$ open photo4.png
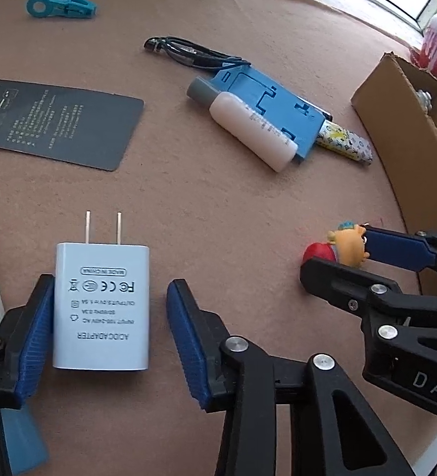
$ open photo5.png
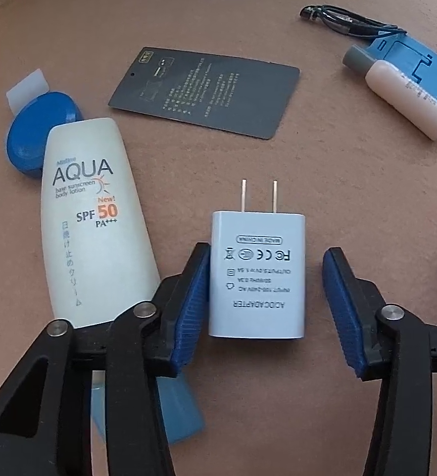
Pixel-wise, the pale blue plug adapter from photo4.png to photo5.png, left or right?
Right
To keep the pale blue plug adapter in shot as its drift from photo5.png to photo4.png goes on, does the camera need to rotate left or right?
Left
